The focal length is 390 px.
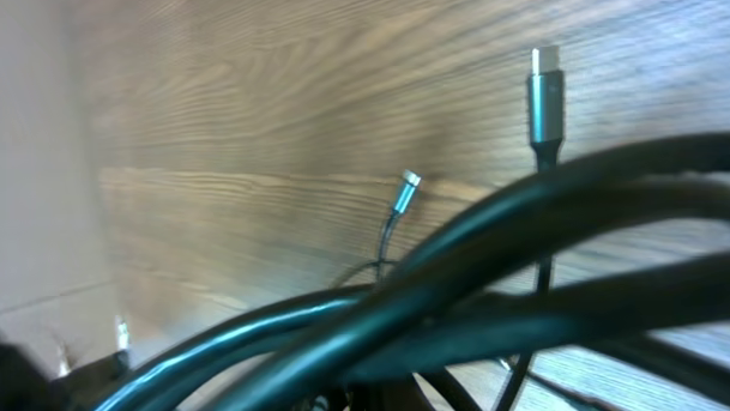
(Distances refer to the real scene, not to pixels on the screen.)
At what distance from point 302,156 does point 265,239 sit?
4.54 inches

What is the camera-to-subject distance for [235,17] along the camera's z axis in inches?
15.71

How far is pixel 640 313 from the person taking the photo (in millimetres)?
62

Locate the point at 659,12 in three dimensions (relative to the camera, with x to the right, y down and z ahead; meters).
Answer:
(0.148, -0.097, 0.194)

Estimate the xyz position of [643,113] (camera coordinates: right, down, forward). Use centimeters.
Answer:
(14.8, -4.9, 20.5)

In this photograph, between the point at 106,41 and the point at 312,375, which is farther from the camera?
the point at 106,41

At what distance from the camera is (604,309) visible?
2.45 inches

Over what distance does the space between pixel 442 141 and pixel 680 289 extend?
0.738ft

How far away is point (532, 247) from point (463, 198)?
0.208 meters

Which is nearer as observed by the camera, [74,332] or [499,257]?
[499,257]

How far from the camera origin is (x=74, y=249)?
72.8cm

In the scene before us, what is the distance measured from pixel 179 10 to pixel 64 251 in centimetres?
52.8

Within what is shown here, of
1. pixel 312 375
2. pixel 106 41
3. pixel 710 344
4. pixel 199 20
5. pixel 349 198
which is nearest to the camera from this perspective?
pixel 312 375

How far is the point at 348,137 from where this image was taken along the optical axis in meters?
0.333

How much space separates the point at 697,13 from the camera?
18.6 centimetres

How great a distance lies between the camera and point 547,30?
0.226 m

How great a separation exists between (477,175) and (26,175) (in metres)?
0.770

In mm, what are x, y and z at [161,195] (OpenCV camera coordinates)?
(-303, -14, 575)

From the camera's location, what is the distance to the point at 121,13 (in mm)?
558

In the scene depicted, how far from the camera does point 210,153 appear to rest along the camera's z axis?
47.3 cm

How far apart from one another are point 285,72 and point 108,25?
16.57 inches

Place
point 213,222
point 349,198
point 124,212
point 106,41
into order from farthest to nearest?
point 124,212 → point 106,41 → point 213,222 → point 349,198

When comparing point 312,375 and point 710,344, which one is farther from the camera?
point 710,344
